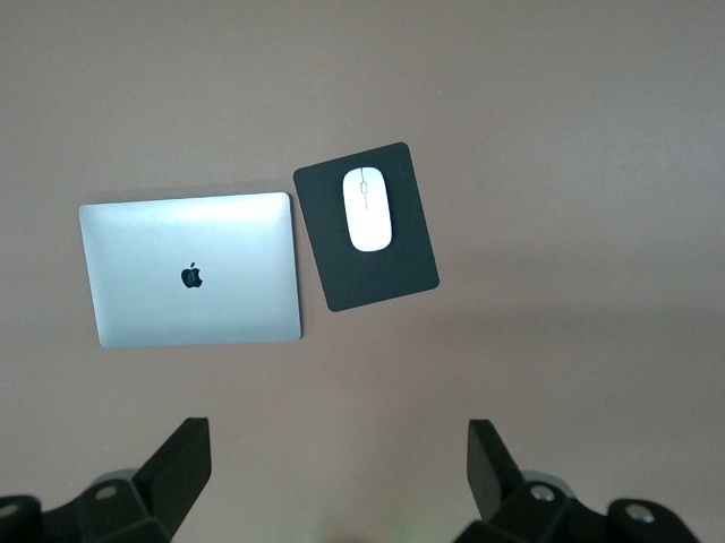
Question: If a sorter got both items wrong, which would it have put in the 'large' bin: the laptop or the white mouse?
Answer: the white mouse

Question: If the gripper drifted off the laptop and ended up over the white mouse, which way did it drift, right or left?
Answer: right

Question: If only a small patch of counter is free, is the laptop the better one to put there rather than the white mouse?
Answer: no

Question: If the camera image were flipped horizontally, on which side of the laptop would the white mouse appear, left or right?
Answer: left

